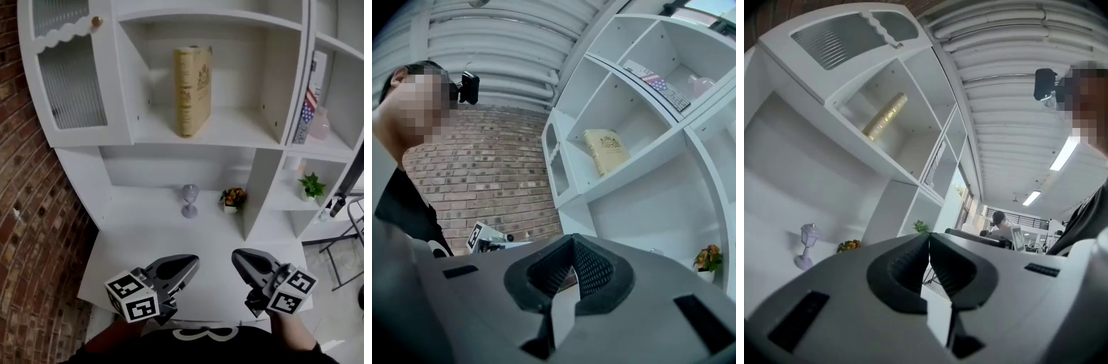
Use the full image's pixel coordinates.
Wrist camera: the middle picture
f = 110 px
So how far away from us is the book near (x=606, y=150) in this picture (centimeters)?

37.4 centimeters

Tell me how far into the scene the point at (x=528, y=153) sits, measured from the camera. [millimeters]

960 millimeters

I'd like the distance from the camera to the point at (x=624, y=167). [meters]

0.262 meters

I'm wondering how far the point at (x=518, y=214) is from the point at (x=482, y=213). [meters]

0.235 meters

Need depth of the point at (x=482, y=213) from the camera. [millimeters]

643 millimeters

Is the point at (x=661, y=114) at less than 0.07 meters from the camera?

no

